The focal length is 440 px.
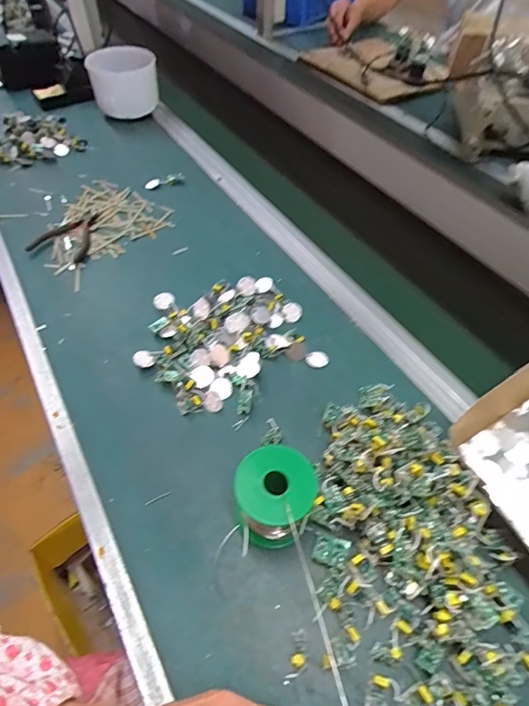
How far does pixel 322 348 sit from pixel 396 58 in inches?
36.34

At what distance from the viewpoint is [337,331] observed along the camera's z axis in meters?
0.571

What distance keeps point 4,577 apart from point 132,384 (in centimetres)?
86.6

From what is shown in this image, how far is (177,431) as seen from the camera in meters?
0.482

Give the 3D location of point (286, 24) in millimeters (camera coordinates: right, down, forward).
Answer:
(65, -995, 1330)

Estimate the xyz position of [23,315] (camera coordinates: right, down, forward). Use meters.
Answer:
(-0.317, -0.050, 0.579)

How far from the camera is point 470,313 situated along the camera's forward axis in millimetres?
1012

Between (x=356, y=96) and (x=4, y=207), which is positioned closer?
(x=4, y=207)

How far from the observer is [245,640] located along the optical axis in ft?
1.177

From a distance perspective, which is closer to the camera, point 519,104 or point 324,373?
point 324,373

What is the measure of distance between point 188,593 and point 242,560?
0.053m

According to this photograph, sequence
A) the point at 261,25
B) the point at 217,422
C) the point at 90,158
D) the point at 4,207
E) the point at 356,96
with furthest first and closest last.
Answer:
the point at 261,25
the point at 356,96
the point at 90,158
the point at 4,207
the point at 217,422

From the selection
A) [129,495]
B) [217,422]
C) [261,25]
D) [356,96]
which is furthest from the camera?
[261,25]

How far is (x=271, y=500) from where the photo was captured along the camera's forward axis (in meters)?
0.363

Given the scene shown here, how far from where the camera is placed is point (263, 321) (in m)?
0.572

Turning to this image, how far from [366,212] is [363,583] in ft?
3.139

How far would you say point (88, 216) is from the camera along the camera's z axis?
28.56 inches

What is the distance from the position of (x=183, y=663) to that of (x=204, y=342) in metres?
0.321

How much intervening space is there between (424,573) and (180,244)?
1.808 feet

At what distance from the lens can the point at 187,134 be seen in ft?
3.042

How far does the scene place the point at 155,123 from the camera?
0.936 meters

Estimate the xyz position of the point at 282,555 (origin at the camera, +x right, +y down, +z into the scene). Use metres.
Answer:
(0.016, 0.185, 0.402)

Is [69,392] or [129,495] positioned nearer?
[129,495]
